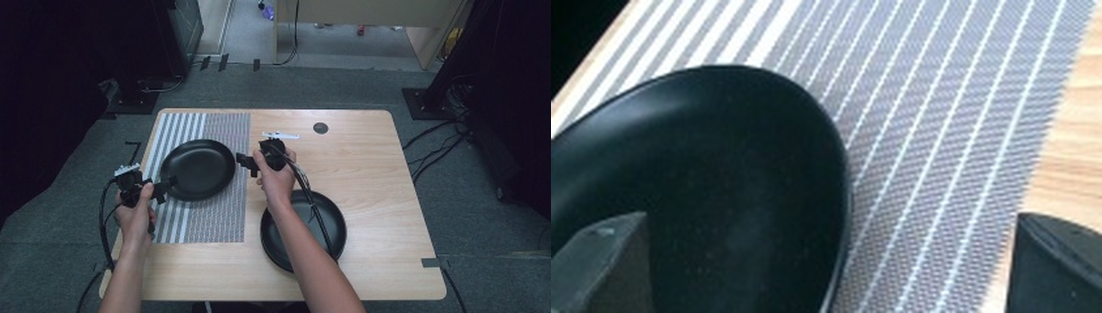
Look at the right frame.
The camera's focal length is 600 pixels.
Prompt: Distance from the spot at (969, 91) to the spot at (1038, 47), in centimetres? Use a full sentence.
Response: Measured in 3D, the distance from the spot at (1038, 47) to the spot at (969, 91) is 3.1 centimetres.

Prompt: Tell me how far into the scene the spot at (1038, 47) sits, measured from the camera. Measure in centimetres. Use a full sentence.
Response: The spot at (1038, 47) is at a depth of 24.5 centimetres.

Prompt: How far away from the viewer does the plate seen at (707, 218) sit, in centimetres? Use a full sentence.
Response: From the lens, the plate seen at (707, 218) is about 25.1 centimetres away.

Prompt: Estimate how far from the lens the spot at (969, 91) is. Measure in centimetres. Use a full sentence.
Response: The range from the camera to the spot at (969, 91) is 24.4 centimetres.

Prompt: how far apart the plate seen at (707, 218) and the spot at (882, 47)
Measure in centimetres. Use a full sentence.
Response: The actual distance between the plate seen at (707, 218) and the spot at (882, 47) is close to 11.3 centimetres.

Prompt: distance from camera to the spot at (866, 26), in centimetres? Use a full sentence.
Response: The range from the camera to the spot at (866, 26) is 29.9 centimetres.

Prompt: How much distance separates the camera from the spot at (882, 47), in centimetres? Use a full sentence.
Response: The estimated depth of the spot at (882, 47) from the camera is 28.3 centimetres.

